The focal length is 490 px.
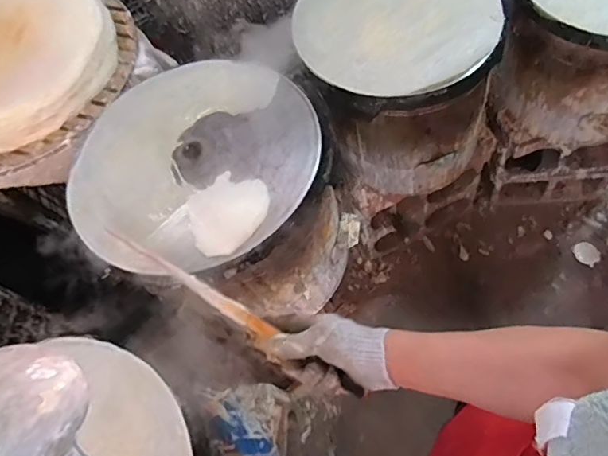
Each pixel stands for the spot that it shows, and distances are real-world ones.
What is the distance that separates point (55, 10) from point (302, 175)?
0.607m

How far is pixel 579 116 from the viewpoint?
3.435 ft

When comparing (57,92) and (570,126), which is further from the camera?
(570,126)

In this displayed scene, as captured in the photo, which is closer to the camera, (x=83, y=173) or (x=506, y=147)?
(x=83, y=173)

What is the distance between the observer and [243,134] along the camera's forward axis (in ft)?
2.611

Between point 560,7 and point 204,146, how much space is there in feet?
2.278

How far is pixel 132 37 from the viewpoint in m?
1.056

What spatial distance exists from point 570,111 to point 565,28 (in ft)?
0.905

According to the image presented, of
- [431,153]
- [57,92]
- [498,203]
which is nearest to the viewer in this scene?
[57,92]

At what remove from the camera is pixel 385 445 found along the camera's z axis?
4.781 ft

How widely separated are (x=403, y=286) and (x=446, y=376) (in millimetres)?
1184

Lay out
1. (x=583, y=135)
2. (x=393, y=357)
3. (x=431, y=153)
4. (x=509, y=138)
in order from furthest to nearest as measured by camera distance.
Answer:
(x=509, y=138) → (x=583, y=135) → (x=431, y=153) → (x=393, y=357)

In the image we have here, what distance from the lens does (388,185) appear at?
1.169m

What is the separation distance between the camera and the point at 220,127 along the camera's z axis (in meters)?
0.810

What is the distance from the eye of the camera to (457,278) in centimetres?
166.6

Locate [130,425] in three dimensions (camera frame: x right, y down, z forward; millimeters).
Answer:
(-195, 228, 651)

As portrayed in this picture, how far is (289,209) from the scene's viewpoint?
2.357 ft

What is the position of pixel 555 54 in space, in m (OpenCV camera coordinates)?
(0.517, -0.357, 0.919)

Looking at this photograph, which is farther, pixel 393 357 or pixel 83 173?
pixel 83 173

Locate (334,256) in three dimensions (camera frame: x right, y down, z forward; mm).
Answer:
(68, 55, 1011)

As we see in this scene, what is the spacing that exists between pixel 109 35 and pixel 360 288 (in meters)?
1.051

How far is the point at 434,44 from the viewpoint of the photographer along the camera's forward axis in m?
0.856

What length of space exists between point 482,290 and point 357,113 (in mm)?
1012
